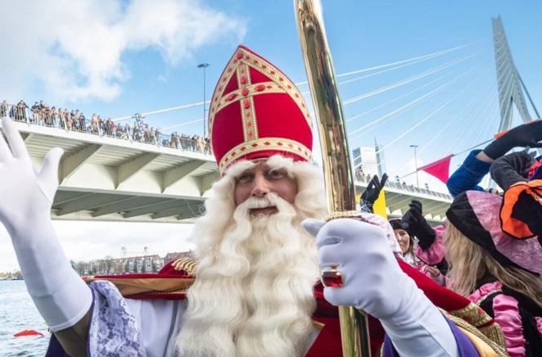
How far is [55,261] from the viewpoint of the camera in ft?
4.47

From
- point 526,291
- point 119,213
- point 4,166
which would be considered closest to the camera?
point 4,166

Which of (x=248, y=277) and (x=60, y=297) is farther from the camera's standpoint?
(x=248, y=277)

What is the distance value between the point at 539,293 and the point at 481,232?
1.24 feet

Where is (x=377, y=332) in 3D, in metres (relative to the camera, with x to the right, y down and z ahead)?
(0.34, 0.50, 1.65)

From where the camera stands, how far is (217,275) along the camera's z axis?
1878 millimetres

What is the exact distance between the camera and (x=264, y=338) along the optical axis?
1681mm

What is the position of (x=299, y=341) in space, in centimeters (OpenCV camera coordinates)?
(9, 58, 173)

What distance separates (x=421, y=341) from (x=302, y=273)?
0.63 m

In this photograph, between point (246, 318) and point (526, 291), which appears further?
point (526, 291)

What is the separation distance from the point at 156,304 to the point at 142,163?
13450mm

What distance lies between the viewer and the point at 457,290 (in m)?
2.87

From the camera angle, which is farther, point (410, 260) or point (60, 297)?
point (410, 260)

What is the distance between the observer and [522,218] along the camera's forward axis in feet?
8.28

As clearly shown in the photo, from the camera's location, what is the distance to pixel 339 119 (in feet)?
3.17

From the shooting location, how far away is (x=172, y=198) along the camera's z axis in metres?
16.8

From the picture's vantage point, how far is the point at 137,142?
13914mm

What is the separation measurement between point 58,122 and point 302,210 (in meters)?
12.4

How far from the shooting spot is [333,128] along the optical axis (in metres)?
0.96

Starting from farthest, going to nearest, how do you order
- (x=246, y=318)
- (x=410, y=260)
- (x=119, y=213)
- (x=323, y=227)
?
(x=119, y=213), (x=410, y=260), (x=246, y=318), (x=323, y=227)

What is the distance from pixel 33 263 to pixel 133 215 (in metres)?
18.5

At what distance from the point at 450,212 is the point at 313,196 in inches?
43.0

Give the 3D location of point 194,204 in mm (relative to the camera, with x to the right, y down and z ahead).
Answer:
(-2946, 990, 17832)
